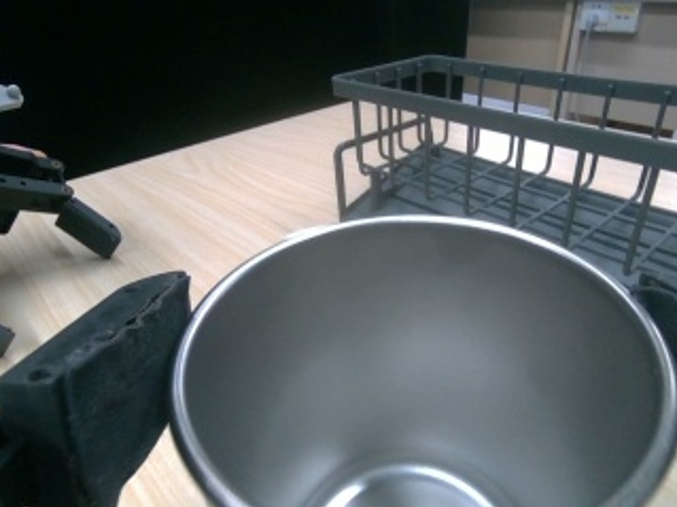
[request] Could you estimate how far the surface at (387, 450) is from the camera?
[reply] 4.9 inches
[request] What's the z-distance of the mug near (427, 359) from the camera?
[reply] 4.8 inches
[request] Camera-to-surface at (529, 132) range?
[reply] 7.3 inches
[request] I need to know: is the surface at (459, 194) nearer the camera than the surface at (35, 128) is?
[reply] yep
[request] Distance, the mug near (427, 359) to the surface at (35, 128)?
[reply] 34.7 inches
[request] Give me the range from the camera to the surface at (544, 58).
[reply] 63.4 inches
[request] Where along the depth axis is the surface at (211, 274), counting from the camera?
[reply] 11.6 inches
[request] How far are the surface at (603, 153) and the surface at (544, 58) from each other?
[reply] 67.6 inches
